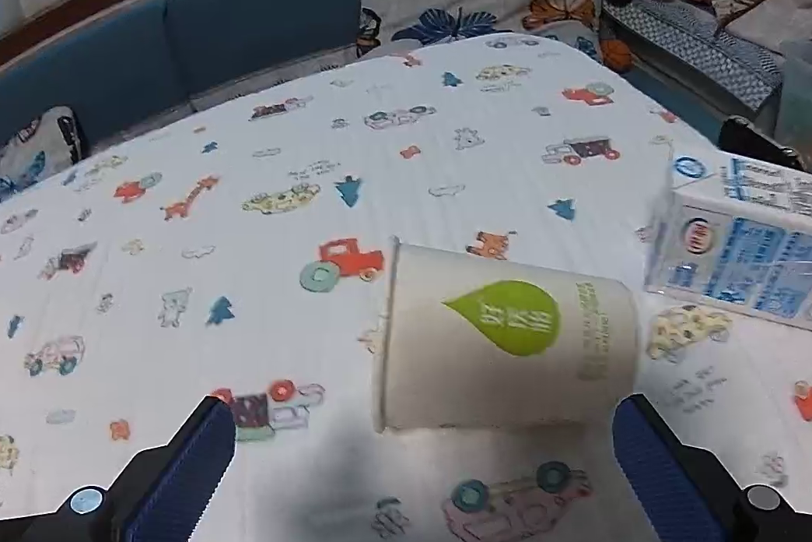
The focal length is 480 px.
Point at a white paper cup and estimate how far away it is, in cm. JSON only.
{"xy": [484, 343], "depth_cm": 13.5}
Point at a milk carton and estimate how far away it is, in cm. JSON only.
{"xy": [752, 237], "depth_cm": 16.4}
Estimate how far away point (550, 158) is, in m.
0.296
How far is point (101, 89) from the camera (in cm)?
92.5
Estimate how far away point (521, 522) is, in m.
0.150
